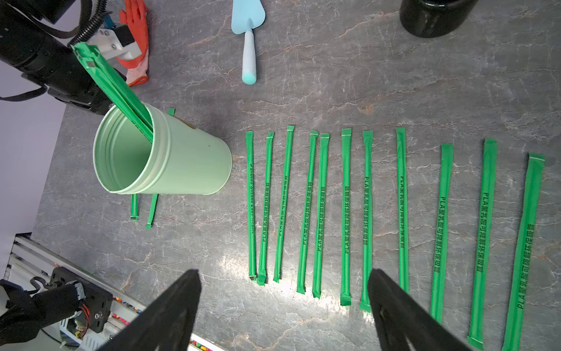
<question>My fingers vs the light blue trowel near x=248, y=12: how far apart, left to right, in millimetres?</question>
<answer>left by 69</answer>
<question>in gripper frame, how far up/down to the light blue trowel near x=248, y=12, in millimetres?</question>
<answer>up by 173</answer>
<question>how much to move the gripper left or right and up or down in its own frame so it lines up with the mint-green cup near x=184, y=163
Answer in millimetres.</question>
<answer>left by 135 and down by 24</answer>
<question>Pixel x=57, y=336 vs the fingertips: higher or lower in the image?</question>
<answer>lower</answer>
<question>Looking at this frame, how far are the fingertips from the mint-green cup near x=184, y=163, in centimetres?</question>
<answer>22.7</answer>
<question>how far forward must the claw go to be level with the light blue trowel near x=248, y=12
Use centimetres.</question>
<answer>40.7</answer>
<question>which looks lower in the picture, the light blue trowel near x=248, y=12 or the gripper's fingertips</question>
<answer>the gripper's fingertips</answer>
